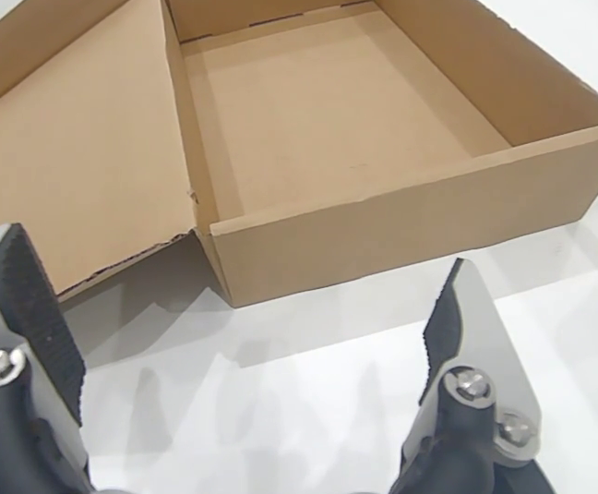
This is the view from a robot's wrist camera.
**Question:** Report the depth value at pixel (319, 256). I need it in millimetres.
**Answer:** 228 millimetres

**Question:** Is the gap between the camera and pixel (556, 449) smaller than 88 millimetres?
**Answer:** no

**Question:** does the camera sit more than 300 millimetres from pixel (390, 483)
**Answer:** no

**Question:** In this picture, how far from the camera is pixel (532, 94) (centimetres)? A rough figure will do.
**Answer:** 28 centimetres

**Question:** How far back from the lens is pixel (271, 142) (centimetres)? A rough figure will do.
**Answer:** 33 centimetres

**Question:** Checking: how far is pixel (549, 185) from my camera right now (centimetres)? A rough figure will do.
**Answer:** 24 centimetres

